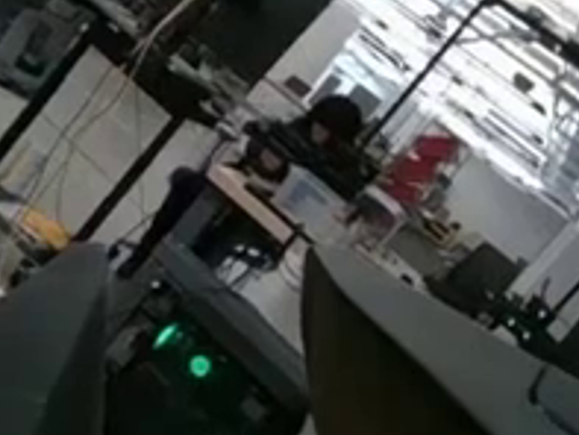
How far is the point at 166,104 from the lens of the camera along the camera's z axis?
134.26 inches

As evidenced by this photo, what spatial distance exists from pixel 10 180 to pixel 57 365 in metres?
3.769

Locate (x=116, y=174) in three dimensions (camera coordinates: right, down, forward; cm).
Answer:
(-67.2, -16.3, 365.9)

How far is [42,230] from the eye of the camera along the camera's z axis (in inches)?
136.79

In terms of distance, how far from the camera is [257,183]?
3.222m

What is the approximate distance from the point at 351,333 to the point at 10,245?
347.7cm

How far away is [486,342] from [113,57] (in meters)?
3.474

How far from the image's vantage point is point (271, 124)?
3427 mm

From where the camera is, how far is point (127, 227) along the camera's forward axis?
11.984 feet

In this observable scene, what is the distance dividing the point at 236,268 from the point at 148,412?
583 mm

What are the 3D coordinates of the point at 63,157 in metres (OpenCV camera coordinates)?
(-0.885, -0.232, 3.667)

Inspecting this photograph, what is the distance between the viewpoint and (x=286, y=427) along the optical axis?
2943 millimetres

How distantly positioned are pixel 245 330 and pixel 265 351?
0.088 meters

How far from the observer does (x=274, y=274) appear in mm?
3293

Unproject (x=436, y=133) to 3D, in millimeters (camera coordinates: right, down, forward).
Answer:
(683, -412, 4787)

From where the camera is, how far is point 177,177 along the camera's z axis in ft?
11.083

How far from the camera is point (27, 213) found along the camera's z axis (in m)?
3.581
